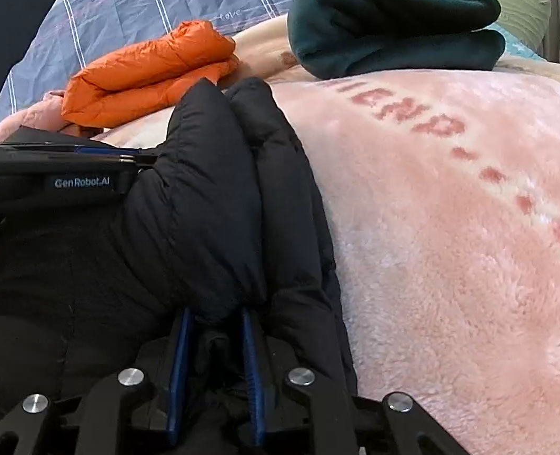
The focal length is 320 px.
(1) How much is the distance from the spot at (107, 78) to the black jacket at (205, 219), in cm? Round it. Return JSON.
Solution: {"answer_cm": 33}
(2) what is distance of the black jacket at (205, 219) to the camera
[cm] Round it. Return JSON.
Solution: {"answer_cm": 9}
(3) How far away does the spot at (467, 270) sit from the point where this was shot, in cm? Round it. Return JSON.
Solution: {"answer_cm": 10}
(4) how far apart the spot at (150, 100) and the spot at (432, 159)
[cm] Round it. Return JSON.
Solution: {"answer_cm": 31}
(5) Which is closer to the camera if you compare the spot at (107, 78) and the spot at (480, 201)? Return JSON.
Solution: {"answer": "spot at (480, 201)"}
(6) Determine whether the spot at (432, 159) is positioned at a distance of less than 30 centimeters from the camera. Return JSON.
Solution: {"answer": true}
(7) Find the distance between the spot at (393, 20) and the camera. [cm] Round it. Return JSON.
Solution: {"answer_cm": 25}
